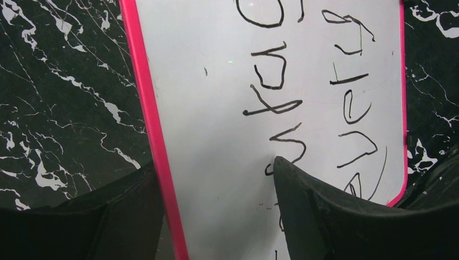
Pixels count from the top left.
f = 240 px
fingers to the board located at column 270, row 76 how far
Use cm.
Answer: That's about 6.1 centimetres.
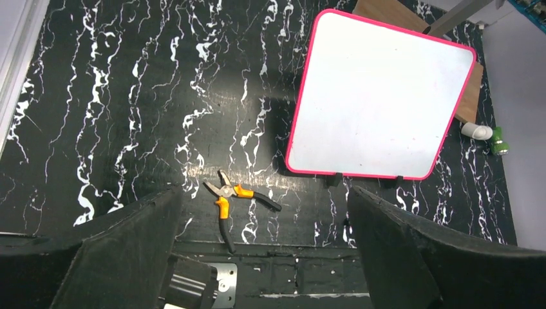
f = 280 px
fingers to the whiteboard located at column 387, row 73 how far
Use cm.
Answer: That's about 44.3 centimetres.
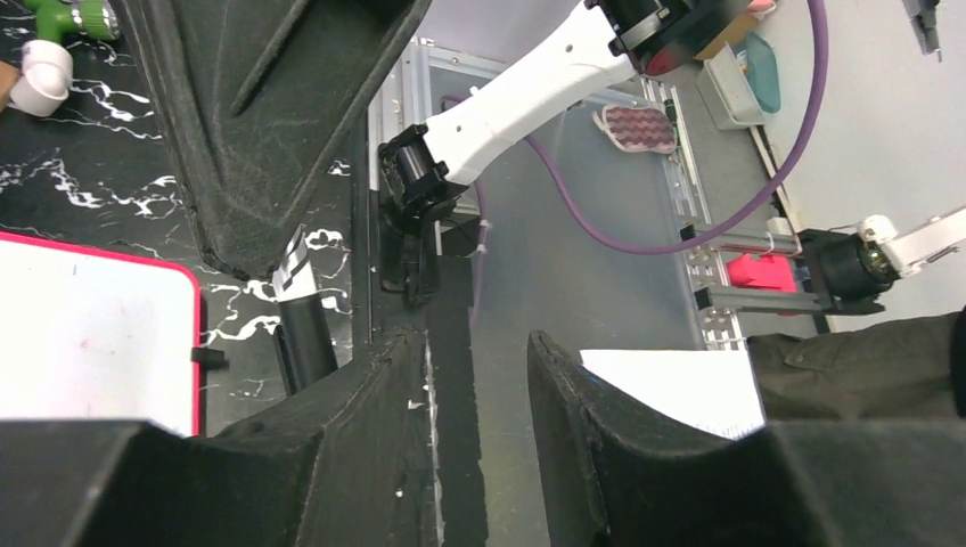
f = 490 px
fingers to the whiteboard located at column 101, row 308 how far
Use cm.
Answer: That's about 38.9 centimetres.
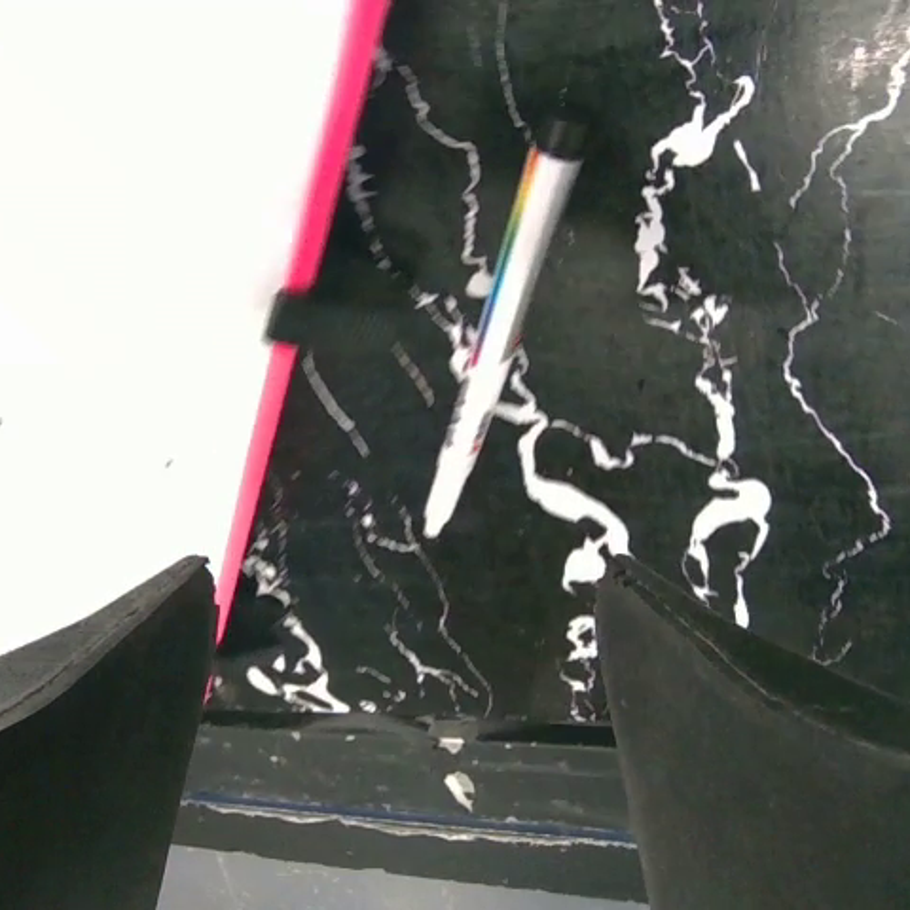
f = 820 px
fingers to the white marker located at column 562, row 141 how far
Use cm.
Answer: That's about 9.6 centimetres.
